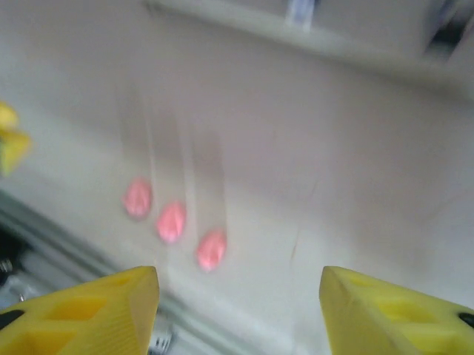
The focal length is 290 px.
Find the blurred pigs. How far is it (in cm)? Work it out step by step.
Location: (171, 221)
Endpoints: (163, 239), (181, 204)
Size in pixels = √((181 − 163)² + (239 − 204)²) = 39 px
Actual size ≈ 4.9 cm
Distance = focal length × actual size / size in pixels = 290 × 4.9 / 39 = 36.4 cm
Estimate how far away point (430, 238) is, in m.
0.328
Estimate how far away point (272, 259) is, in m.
0.352
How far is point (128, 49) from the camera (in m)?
0.411
